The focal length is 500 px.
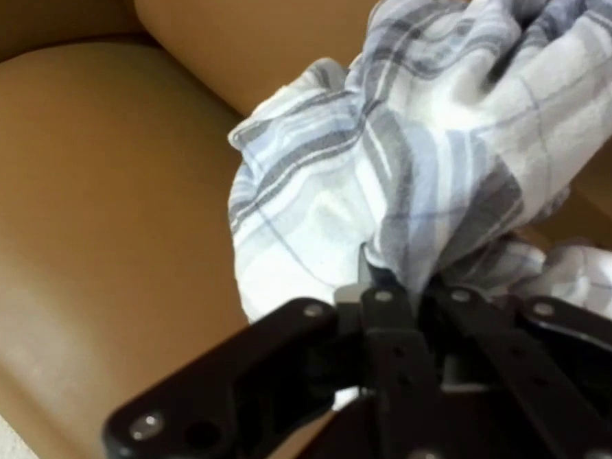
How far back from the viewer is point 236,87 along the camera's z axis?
0.705 metres

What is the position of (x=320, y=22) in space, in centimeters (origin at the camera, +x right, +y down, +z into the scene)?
(1.6, -24.3, 58.9)

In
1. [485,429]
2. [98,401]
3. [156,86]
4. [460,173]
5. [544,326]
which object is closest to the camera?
[485,429]

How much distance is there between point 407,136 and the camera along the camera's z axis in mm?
146

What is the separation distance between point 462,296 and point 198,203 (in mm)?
535

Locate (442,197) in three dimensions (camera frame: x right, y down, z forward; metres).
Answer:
(0.037, -0.009, 0.137)

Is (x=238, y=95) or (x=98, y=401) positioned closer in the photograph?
(x=98, y=401)

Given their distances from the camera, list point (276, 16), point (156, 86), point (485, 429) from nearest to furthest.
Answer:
point (485, 429), point (276, 16), point (156, 86)

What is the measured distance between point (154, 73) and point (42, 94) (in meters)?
0.154

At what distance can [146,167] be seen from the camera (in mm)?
645

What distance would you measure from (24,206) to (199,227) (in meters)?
0.202

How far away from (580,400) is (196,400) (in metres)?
0.066

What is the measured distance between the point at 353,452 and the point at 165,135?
65.2 centimetres

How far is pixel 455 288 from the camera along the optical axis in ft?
0.445

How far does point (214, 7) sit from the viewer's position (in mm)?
667

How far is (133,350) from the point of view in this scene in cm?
53.1

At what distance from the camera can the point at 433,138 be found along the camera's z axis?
0.471ft

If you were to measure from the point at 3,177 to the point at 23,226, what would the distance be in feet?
0.243

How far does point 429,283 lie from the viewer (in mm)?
141

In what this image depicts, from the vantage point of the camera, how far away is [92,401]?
51.7 cm

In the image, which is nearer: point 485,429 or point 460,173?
point 485,429

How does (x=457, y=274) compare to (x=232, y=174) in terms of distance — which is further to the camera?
(x=232, y=174)

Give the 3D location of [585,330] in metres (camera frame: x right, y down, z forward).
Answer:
(0.062, 0.023, 0.112)
